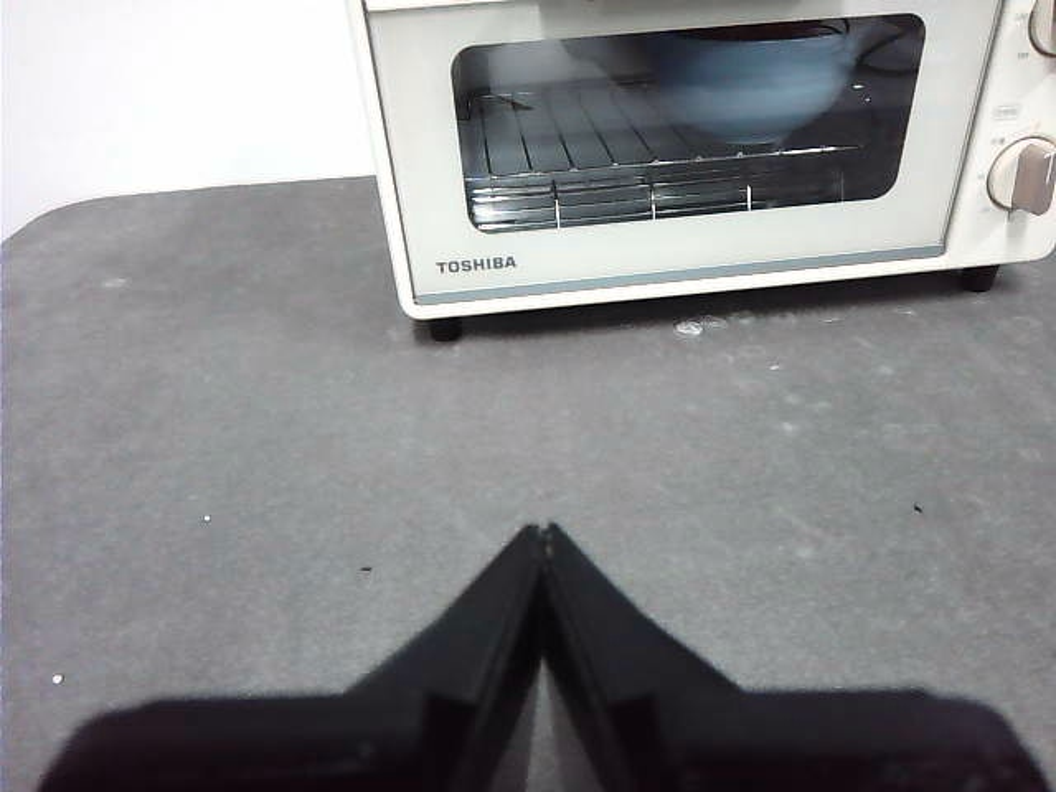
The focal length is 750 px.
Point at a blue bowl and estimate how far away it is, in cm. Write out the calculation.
Position in the image: (743, 91)
Edge pixels: (662, 89), (844, 87)
Size in pixels = sqrt((844 - 662)^2 + (89 - 87)^2) = 182 px
True size ≈ 8.8 cm
Depth = focal length * true size / size in pixels = 750 * 8.8 / 182 = 36.3 cm
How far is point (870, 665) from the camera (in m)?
0.24
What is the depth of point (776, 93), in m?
0.36
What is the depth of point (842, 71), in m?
0.36
